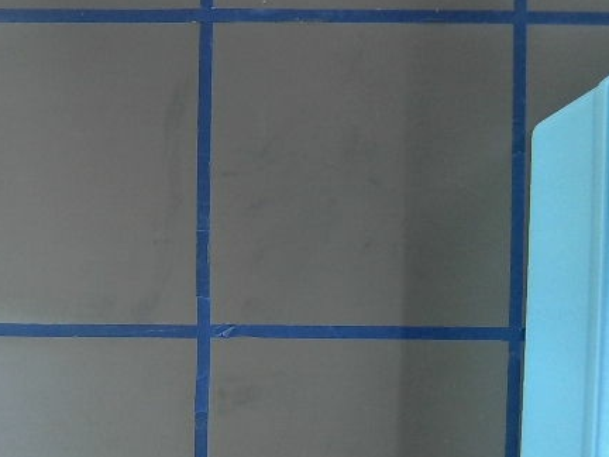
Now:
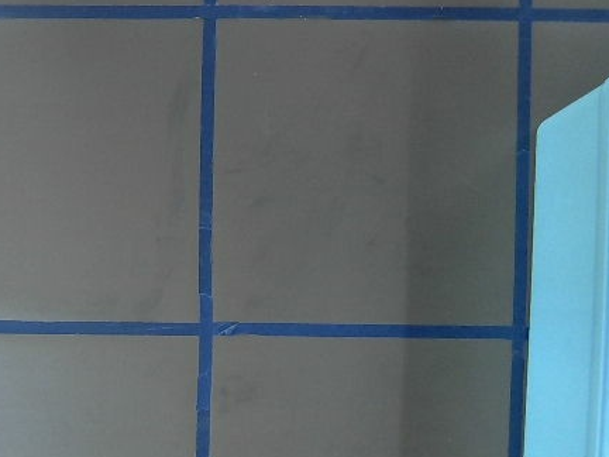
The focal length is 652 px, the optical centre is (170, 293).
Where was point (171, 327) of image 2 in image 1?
[169, 330]
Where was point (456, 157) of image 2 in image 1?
[452, 159]
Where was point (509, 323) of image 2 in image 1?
[505, 325]
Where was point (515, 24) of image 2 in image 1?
[510, 27]
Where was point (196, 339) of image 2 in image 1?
[194, 341]
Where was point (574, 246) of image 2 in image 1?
[569, 247]
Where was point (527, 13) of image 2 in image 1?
[522, 16]
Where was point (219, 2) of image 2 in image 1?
[216, 5]
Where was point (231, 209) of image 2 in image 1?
[229, 211]
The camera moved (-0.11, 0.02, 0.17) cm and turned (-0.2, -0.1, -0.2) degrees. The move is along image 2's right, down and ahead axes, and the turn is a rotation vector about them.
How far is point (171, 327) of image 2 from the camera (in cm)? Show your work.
In image 1: (169, 330)
Lens distortion: small
Corrected for the turn = (169, 330) rotated by (0.2, 0.1, 0.2) degrees = (170, 328)
Shift in x = 170 - 171 = -1 px, too small to triangulate
Estimated depth: about 50.0 cm
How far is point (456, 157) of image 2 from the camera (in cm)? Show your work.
In image 1: (452, 159)
Lens distortion: small
Corrected for the turn = (452, 159) rotated by (0.2, 0.1, 0.2) degrees = (454, 158)
Shift in x = 454 - 456 = -2 px, too small to triangulate
Estimated depth: about 49.3 cm
